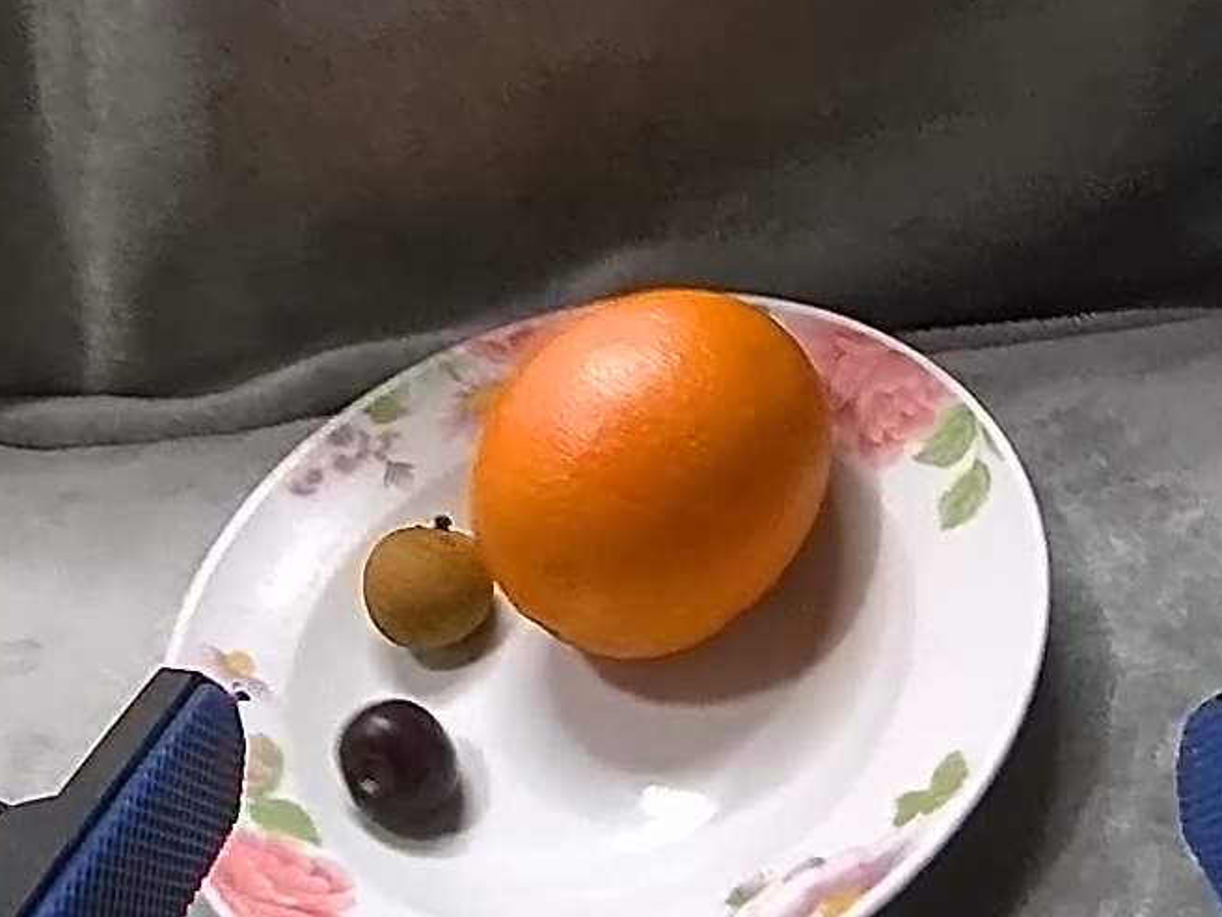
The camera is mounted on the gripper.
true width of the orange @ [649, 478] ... 2.4in
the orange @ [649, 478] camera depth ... 7.8in
